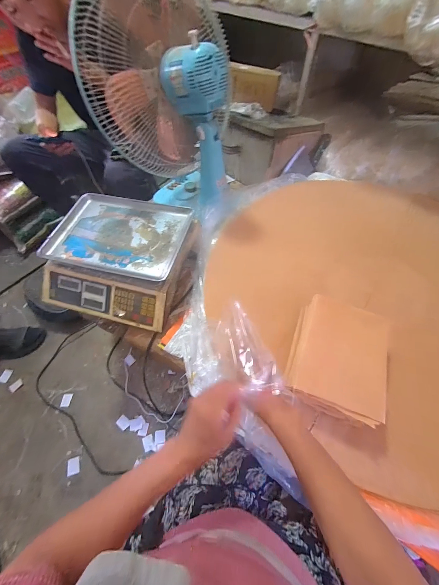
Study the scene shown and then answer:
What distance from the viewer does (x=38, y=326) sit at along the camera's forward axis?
1.094 meters

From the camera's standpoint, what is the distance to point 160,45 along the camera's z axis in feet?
1.789

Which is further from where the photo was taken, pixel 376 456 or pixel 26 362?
pixel 26 362

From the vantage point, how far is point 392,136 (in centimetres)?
77.5

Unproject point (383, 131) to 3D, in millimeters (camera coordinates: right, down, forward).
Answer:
(553, -544, 794)

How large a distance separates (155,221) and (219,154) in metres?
0.245

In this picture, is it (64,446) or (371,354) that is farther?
(64,446)

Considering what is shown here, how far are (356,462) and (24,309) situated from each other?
4.523 ft

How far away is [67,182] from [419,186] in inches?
59.44

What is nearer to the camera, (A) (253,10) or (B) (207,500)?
(B) (207,500)

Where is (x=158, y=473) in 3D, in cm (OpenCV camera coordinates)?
(-7.8, 22.9, 30.7)

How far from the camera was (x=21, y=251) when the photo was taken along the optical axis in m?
1.267

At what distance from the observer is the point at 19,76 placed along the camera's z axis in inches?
58.48

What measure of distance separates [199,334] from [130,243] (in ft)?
0.931

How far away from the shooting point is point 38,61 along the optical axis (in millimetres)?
869

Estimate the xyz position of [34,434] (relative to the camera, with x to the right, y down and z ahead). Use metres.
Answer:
(-0.666, 0.510, 0.872)

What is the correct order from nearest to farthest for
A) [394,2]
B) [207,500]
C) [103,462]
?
[207,500] < [394,2] < [103,462]

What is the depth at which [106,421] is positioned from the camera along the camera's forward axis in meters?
0.884

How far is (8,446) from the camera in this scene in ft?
2.791

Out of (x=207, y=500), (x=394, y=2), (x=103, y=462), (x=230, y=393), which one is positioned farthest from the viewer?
(x=103, y=462)

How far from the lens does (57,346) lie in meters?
1.070

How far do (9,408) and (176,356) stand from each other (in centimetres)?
83.4

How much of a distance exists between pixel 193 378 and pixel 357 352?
33.3 centimetres
